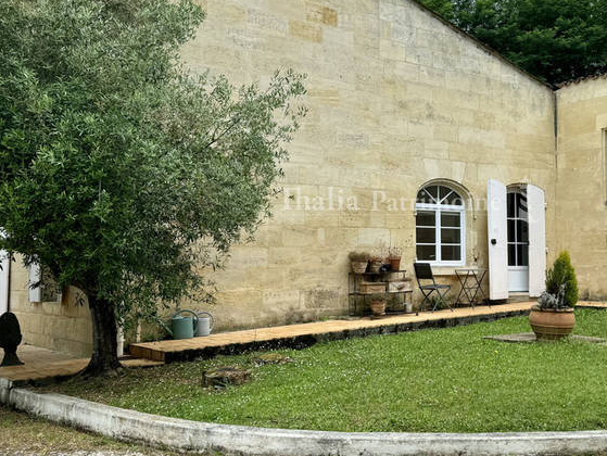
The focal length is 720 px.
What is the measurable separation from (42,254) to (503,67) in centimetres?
992

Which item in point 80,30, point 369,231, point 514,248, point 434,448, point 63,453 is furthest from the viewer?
point 514,248

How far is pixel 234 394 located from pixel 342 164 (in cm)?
562

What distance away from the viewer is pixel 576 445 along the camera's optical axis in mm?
4428

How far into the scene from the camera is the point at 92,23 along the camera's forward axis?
6.85 m

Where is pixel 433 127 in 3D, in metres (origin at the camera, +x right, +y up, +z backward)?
(2.32, 1.79, -12.49)

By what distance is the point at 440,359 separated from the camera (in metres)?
7.77

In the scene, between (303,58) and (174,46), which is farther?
(303,58)

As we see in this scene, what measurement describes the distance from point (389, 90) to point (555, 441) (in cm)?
841

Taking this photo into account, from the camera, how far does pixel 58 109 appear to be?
6433mm

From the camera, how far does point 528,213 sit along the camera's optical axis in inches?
529

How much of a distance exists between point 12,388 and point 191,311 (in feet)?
9.33

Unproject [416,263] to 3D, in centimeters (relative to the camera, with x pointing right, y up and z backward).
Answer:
(193, -60, -1206)

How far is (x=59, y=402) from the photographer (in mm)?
6606

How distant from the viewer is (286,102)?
10817mm

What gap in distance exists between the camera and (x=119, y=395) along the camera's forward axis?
6794 mm

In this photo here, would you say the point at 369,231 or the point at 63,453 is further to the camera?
the point at 369,231

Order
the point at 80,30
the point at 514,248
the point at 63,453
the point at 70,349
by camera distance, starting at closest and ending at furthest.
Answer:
the point at 63,453 < the point at 80,30 < the point at 70,349 < the point at 514,248

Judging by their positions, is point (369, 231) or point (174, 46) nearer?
point (174, 46)

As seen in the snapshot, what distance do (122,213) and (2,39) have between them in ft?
6.06

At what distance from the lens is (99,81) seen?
668 centimetres

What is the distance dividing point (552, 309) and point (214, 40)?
5915 millimetres

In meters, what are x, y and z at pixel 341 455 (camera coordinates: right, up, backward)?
(0.26, -1.49, -4.77)
